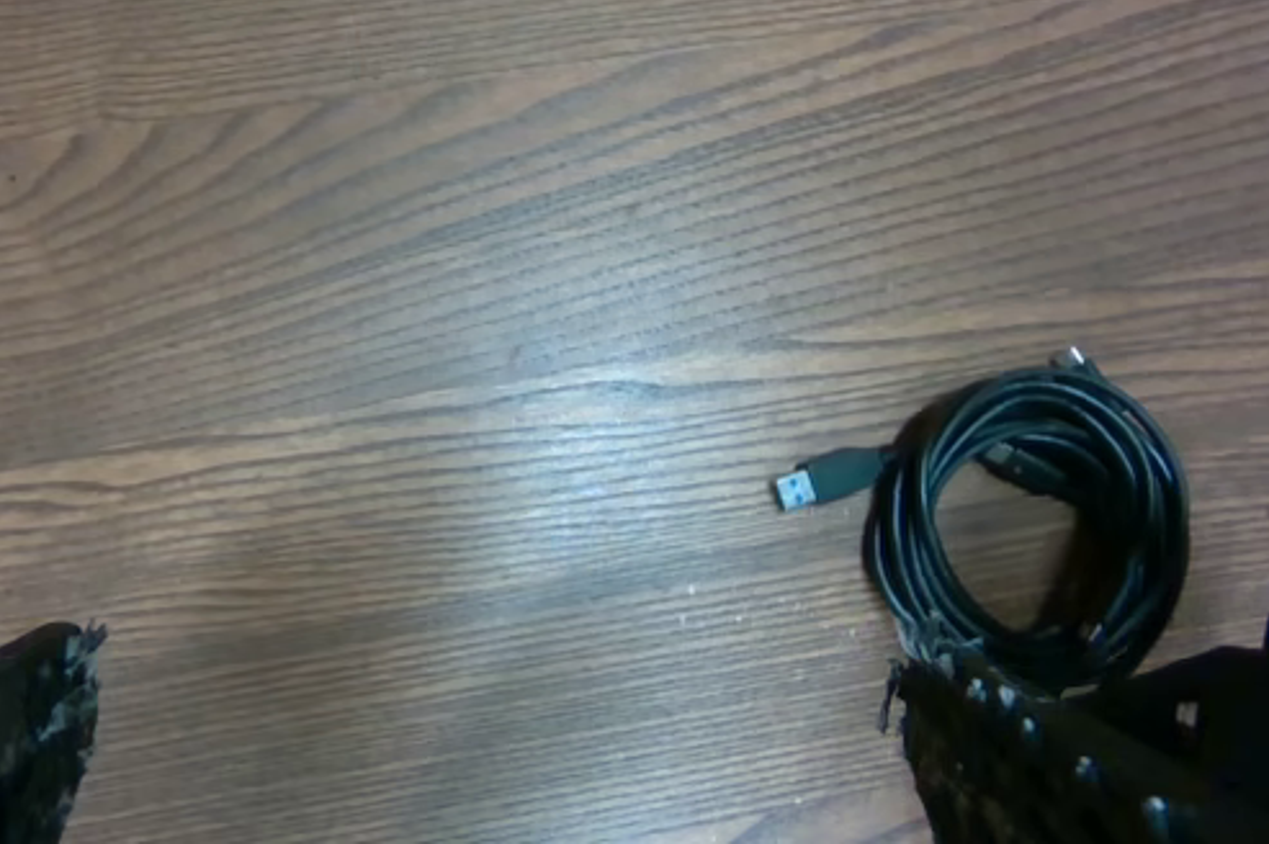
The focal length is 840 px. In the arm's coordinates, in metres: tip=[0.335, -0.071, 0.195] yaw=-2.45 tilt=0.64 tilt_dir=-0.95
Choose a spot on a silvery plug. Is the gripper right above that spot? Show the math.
Silvery plug: pixel (799, 485)
Spot straight below the gripper: (476, 582)
Gap right in the image ≈ 0.116 m
Gap up in the image ≈ 0.035 m
Image right, in the arm's axes = (cos(yaw), sin(yaw)) = (cos(-2.45), sin(-2.45)) = (-0.770, -0.638)
Image up, in the arm's axes = (-sin(yaw), cos(yaw)) = (0.638, -0.770)
Move = gap right * image right + gap up * image up = 0.116 * (-0.770, -0.638) + 0.035 * (0.638, -0.770) = (-0.067, -0.101) m
Goal = tip + move = (0.335, -0.071) + (-0.067, -0.101) = (0.268, -0.172) m
Length of the move = sqrt((-0.067)^2 + (-0.101)^2) = 0.121 m
Lined up (within 0.02 m)? 0.121 >= 0.02, so no
